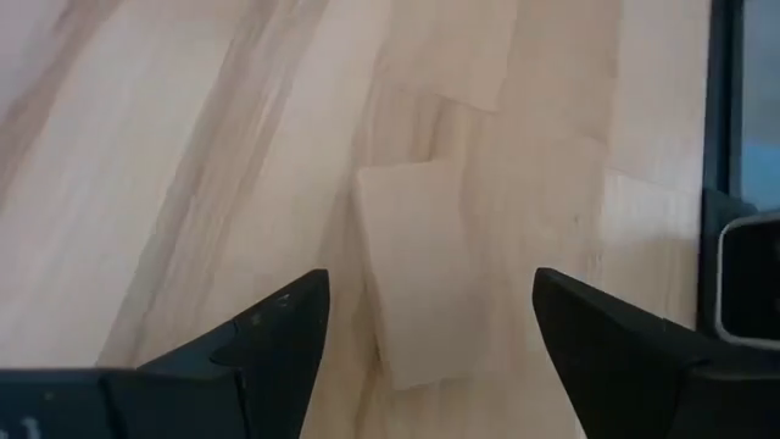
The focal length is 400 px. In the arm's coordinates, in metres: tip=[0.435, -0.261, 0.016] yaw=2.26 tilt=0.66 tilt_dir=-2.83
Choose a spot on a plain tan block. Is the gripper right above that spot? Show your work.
Plain tan block: pixel (429, 306)
Spot straight below the gripper: (426, 293)
Offset right in the image ~ 0.001 m
Offset up in the image ~ -0.003 m
Image right, in the arm's axes = (cos(yaw), sin(yaw)) = (cos(2.26), sin(2.26)) = (-0.636, 0.772)
Image up, in the arm's axes = (-sin(yaw), cos(yaw)) = (-0.772, -0.636)
Move = offset right * image right + offset up * image up = 0.001 * (-0.636, 0.772) + (-0.003) * (-0.772, -0.636) = (0.002, 0.003) m
Goal = tip + move = (0.435, -0.261) + (0.002, 0.003) = (0.437, -0.258) m
Distance to move = sqrt(0.002**2 + 0.003**2) = 0.004 m
Lined up (within 0.02 m)? 0.004 < 0.02, so yes
